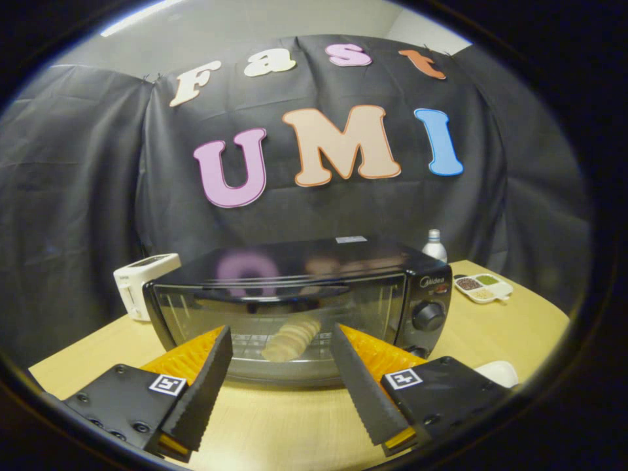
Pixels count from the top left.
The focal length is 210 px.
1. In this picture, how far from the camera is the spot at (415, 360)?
I'd estimate 8.5 cm.
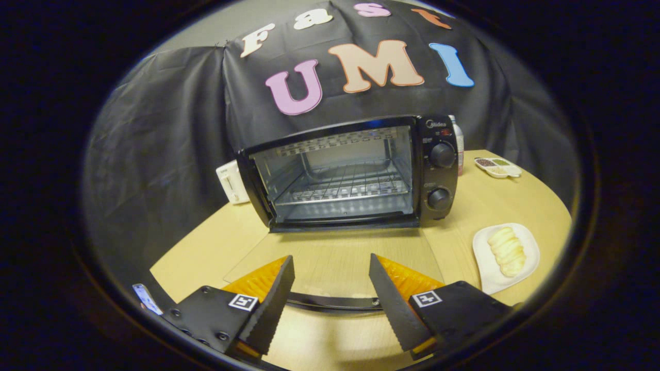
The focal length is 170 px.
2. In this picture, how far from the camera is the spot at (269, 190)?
I'd estimate 29.7 cm.
